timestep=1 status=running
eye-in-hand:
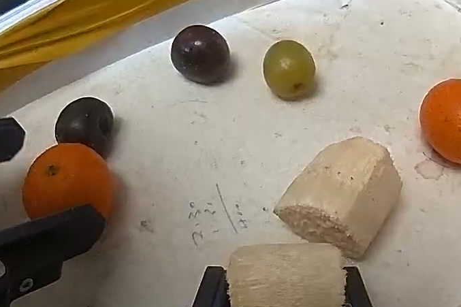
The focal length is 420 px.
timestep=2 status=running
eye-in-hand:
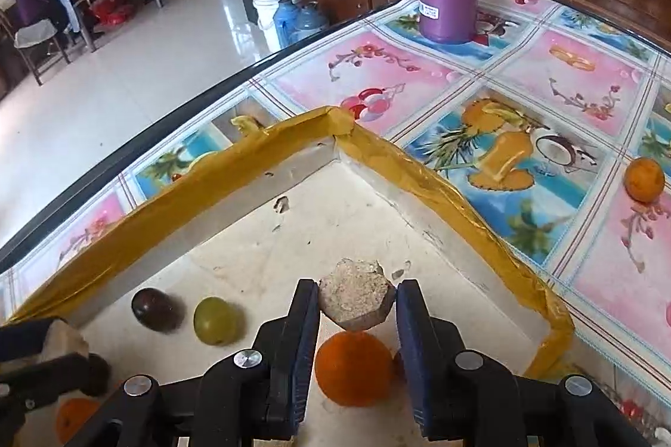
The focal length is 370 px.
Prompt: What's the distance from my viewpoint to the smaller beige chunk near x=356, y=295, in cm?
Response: 11.3

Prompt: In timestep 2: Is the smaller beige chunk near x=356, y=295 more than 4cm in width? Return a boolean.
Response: False

